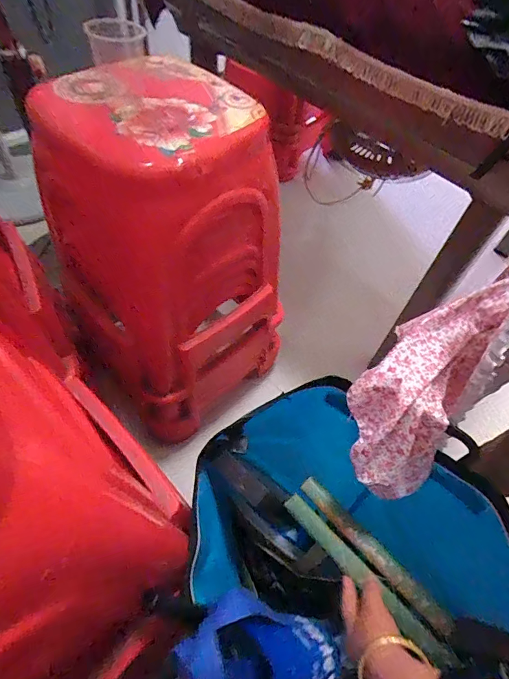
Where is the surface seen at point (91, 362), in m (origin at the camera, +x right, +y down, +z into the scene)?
(-0.304, 0.043, 0.721)

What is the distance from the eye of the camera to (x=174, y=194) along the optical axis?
502 mm

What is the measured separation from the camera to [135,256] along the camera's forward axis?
22.26 inches

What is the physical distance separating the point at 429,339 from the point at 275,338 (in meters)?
0.541

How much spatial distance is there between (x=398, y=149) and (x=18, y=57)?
88.7 cm

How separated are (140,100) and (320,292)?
4.258 ft

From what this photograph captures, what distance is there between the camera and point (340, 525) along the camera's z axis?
20.04 inches

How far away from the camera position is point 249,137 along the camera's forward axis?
536mm

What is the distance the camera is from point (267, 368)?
1.038 meters

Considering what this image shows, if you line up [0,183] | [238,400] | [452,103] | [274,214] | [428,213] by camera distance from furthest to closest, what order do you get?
[0,183]
[428,213]
[238,400]
[274,214]
[452,103]

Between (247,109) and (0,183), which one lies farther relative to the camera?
(0,183)

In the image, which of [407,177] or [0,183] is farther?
[0,183]

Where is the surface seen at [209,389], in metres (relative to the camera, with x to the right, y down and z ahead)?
(-0.101, 0.111, 0.864)

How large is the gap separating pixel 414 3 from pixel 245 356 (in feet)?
2.311

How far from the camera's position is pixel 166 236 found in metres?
0.547

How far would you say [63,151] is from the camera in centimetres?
47.4

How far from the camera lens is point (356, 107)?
1051 mm

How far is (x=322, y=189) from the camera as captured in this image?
163.4cm

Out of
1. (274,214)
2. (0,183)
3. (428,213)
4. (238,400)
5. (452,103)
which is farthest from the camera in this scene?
(0,183)

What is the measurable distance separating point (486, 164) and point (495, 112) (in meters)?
0.064

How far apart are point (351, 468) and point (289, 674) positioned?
0.342m

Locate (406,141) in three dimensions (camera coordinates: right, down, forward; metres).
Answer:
(0.400, -0.521, 1.018)
